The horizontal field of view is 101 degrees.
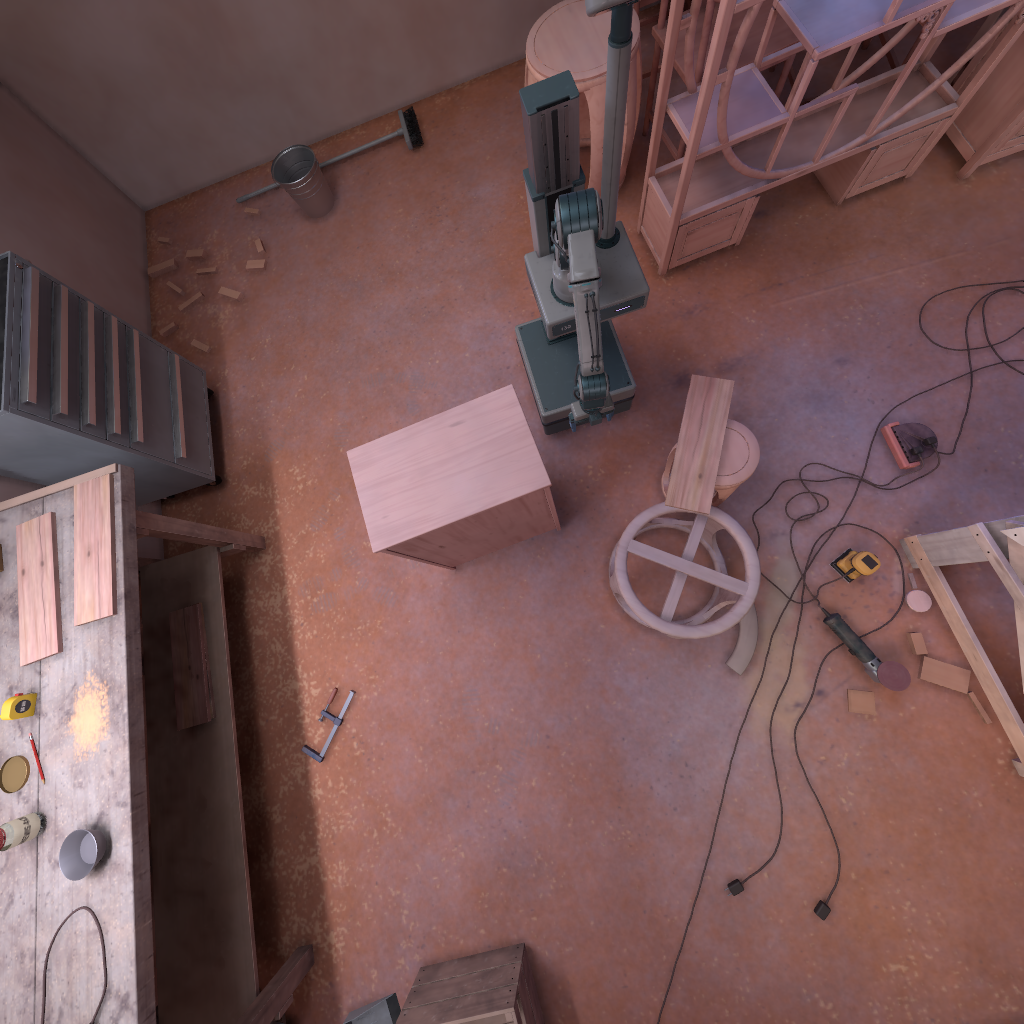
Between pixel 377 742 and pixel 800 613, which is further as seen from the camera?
pixel 377 742

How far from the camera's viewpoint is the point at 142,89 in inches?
92.62

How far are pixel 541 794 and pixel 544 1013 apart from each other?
2.471 ft

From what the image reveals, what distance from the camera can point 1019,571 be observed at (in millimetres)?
1303

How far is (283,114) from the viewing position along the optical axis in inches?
102.92

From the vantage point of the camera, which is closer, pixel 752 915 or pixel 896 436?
pixel 752 915

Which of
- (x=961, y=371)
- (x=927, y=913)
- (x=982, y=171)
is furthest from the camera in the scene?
(x=982, y=171)

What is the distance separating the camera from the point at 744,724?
171.3 centimetres

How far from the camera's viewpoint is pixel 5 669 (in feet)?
4.711

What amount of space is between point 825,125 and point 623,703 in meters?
2.727

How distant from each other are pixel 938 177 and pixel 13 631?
438.1cm

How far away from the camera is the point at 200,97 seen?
96.23 inches

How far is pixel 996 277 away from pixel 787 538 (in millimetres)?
1561

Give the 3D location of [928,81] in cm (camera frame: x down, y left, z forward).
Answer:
(-190.0, -183.8, 185.7)

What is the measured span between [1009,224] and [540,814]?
3415 mm

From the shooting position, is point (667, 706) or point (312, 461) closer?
point (667, 706)

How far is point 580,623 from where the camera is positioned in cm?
189.6

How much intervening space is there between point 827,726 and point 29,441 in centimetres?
325.0

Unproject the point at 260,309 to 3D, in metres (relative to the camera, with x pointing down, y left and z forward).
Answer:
(-1.238, 1.537, 2.573)

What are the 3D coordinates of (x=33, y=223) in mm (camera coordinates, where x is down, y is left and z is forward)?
(-1473, 2443, 2149)

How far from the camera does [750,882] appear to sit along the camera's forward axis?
1.602 m

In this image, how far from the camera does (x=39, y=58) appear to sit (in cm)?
215.2

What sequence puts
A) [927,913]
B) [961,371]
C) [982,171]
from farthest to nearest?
1. [982,171]
2. [961,371]
3. [927,913]
